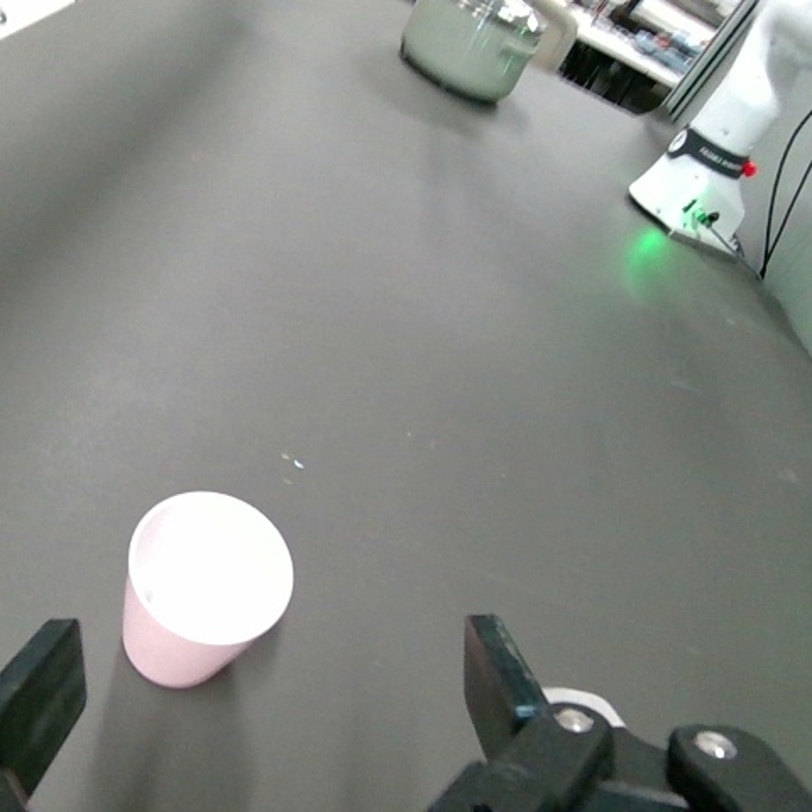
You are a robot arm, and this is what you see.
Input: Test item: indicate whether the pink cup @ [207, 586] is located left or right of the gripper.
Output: left
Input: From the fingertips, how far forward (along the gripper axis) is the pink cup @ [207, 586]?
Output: around 17.5 cm
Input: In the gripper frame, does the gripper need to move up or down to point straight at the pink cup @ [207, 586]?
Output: down
